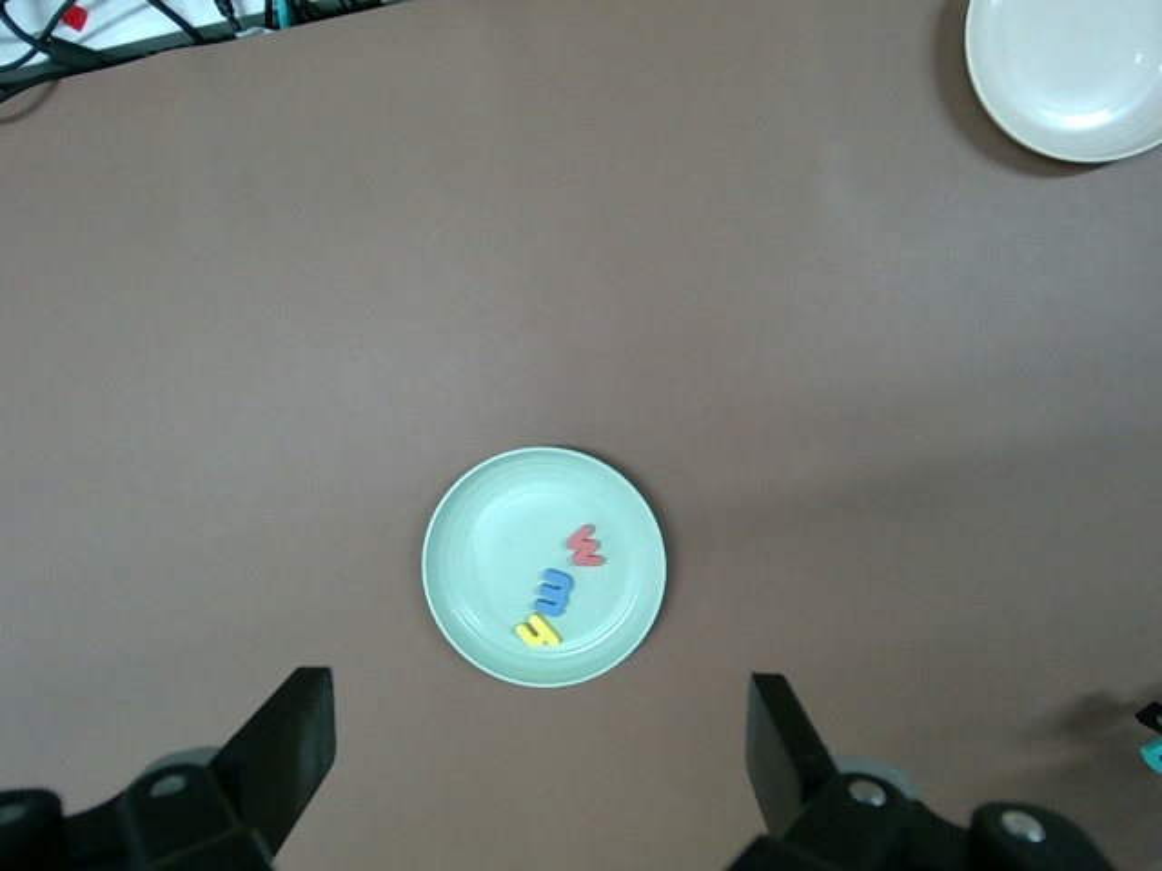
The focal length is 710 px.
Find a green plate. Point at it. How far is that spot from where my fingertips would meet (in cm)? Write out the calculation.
Where the fingertips would meet: pixel (542, 709), depth: about 16.4 cm
Green plate: pixel (494, 547), depth: about 59.4 cm
Forward = object depth - fingertip depth = 59.4 - 16.4 = 43.0 cm
Right of the fingertips: about -6.7 cm
Down from the fingertips: about 2.5 cm
Straight-line distance = sqrt(forward^2 + right^2 + down^2) = sqrt(43.0^2 + (-6.7)^2 + 2.5^2) = 43.6 cm
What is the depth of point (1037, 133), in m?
0.549
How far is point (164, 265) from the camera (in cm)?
59.2
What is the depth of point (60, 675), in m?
0.619
